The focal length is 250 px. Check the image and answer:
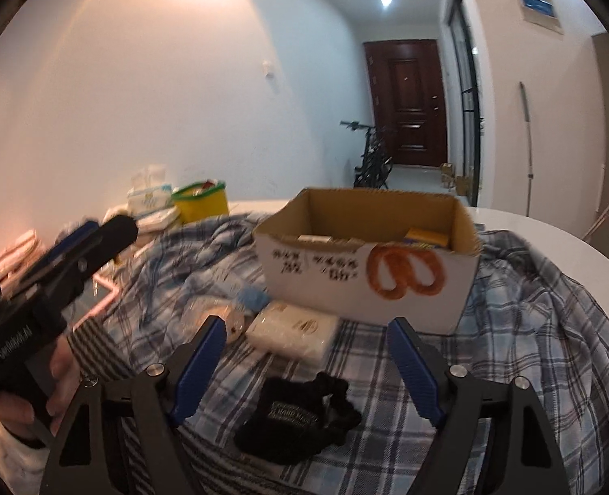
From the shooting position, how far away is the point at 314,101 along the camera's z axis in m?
1.70

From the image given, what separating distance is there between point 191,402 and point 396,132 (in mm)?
4241

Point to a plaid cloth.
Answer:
(529,306)

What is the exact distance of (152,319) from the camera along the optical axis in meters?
0.28

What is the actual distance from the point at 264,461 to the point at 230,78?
4.210ft

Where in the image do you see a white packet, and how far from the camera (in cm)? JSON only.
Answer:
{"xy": [293, 331], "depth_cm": 21.1}

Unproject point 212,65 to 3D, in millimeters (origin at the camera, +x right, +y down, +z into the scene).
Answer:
(-399, -801, 824)

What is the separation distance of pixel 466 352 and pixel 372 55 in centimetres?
430.1

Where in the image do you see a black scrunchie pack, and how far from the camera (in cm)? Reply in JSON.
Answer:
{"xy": [302, 415], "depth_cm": 13.5}

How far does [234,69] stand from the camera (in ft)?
3.08

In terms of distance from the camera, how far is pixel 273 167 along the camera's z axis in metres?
1.35

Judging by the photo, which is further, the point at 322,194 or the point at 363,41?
the point at 363,41

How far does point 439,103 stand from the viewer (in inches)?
116.34

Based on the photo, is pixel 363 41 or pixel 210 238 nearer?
pixel 210 238

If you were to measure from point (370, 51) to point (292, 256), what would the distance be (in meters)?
4.27

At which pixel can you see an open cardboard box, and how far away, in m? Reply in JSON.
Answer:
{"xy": [367, 281], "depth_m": 0.213}

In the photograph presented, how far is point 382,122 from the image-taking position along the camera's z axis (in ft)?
11.64

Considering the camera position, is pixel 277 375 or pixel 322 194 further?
pixel 322 194

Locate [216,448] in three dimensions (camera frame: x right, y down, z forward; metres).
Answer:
(-0.067, 0.152, 0.135)

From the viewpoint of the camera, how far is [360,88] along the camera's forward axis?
2.81 m

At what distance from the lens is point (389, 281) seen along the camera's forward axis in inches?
7.97
